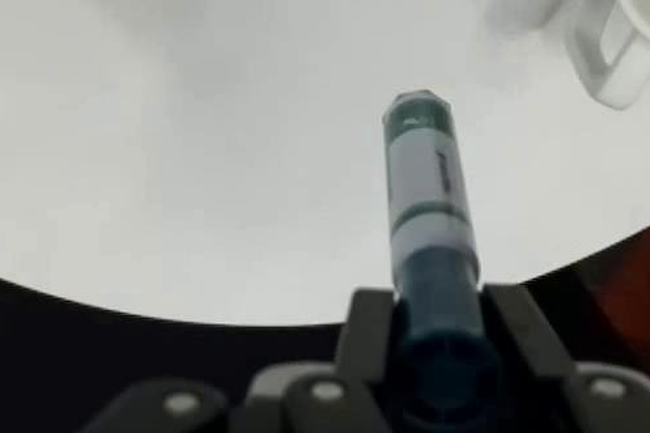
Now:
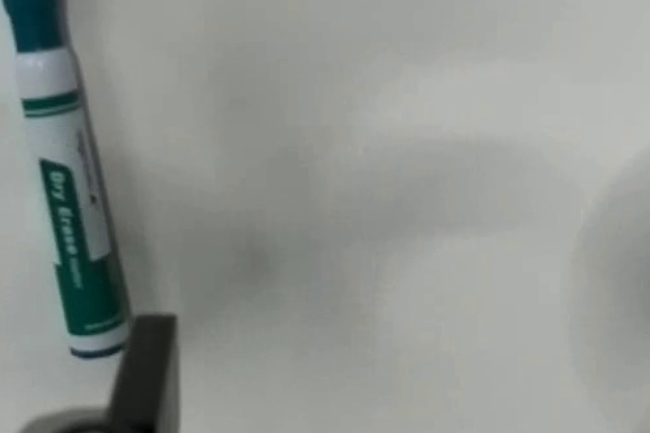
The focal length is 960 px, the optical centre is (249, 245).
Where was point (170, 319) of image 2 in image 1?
on the gripper
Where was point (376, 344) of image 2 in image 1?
out of view
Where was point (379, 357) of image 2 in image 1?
out of view
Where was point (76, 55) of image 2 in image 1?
out of view
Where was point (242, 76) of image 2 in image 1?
out of view
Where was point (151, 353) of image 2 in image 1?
on the gripper
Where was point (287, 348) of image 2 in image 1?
out of view
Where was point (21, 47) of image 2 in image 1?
out of view
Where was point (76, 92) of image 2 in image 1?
out of view
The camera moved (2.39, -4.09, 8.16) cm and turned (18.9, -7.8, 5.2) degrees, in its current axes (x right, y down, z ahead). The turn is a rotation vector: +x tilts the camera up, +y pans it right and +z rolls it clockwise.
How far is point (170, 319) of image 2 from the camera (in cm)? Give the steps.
Same point in image 1: it moves with the camera, so can't triangulate
Depth ≈ 15.0 cm
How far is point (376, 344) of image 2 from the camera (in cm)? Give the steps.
Same point in image 1: out of view, so can't triangulate
Depth ≈ 31.7 cm
